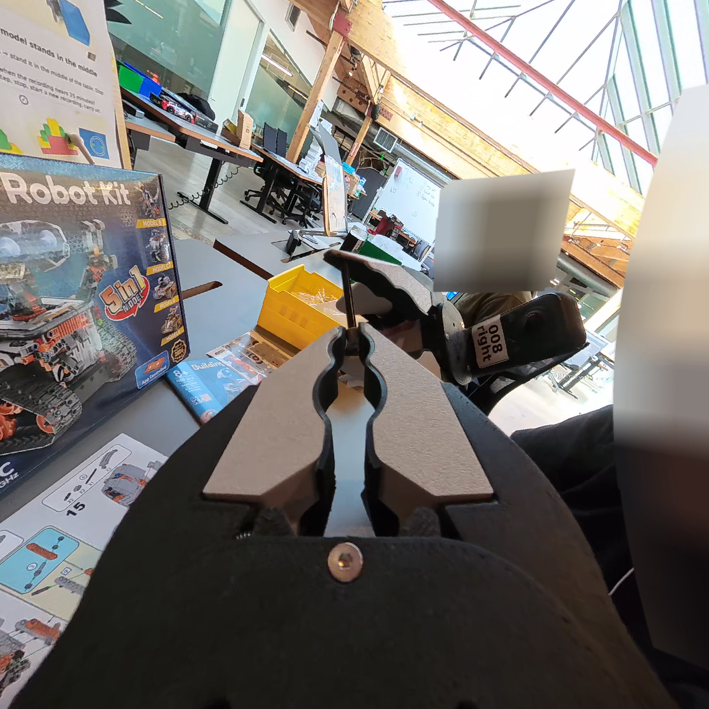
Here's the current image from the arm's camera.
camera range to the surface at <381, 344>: 11.6 cm.
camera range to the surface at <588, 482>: 32.0 cm.
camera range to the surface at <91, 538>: 23.9 cm.
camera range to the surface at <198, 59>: 451.8 cm.
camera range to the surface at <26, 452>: 23.1 cm.
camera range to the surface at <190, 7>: 403.9 cm.
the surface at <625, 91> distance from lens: 485.2 cm.
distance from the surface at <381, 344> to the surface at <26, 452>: 30.0 cm.
